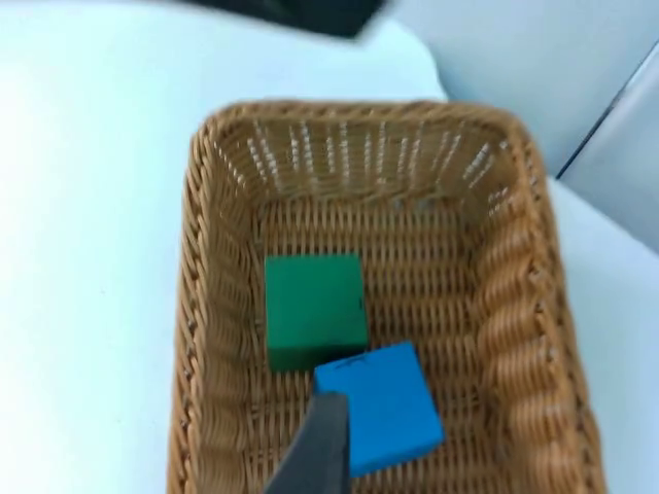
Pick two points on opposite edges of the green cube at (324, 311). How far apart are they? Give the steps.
Physical size ≈ 5.0 cm
Edge pixels: (266, 314), (365, 309)
Size in pixels = √((365 - 266)² + (314 - 309)²) = 99 px
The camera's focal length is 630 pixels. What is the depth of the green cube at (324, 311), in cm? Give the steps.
Distance from the camera = focal length · physical size / size in pixels = 630 · 5.0 / 99 = 31.8 cm
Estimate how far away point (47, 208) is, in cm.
39.3
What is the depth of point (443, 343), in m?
0.365
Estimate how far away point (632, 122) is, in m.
0.382
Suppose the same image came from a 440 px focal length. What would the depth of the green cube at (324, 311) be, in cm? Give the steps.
Distance from the camera = focal length · physical size / size in pixels = 440 · 5.0 / 99 = 22.2 cm
